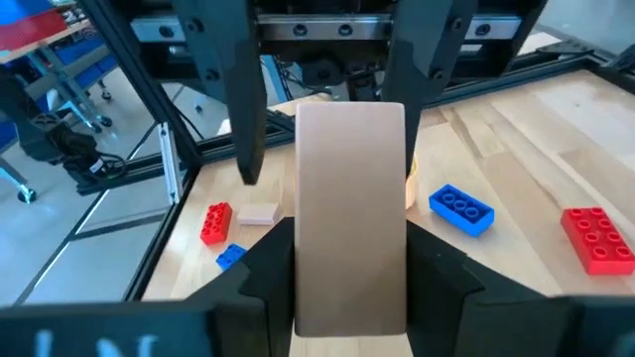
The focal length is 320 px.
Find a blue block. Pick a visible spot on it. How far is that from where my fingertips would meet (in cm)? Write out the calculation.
Where the fingertips would meet: pixel (346, 231), depth ~ 10.9 cm
Blue block: pixel (463, 211), depth ~ 35.4 cm
Forward = object depth - fingertip depth = 35.4 - 10.9 = 24.5 cm
Right of the fingertips ~ 15.4 cm
Down from the fingertips ~ 2.1 cm
Straight-line distance = sqrt(forward**2 + right**2 + down**2) = sqrt(24.5**2 + 15.4**2 + 2.1**2) = 29.0 cm
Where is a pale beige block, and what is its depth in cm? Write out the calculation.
Position in the image: (349, 133)
Edges: (350, 102), (350, 335)
Size in the image = 335 - 102 = 233 px
Real size ~ 6.0 cm
Depth = focal length * real size / size in the image = 320 * 6.0 / 233 = 8.2 cm
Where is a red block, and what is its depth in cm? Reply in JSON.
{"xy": [605, 254], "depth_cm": 27.3}
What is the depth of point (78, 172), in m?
0.65
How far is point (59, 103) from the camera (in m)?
3.32
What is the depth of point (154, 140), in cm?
292.0
